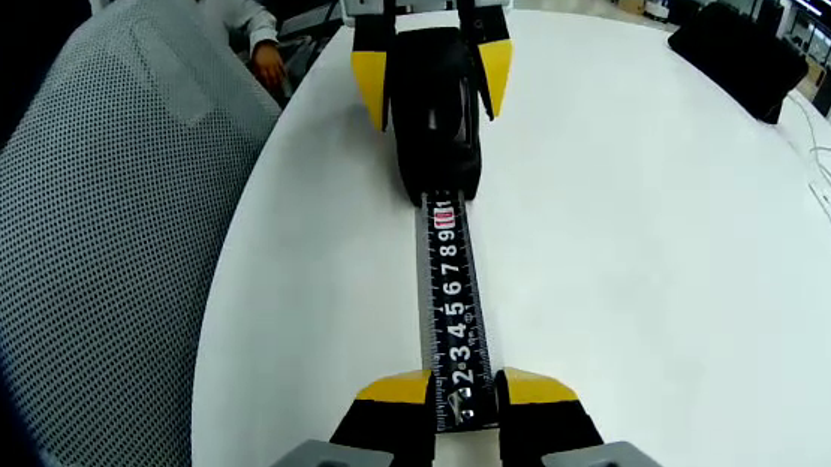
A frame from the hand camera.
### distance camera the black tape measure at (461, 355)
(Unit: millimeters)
119 mm.

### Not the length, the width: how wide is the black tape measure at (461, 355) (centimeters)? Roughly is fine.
I'd say 2 cm.

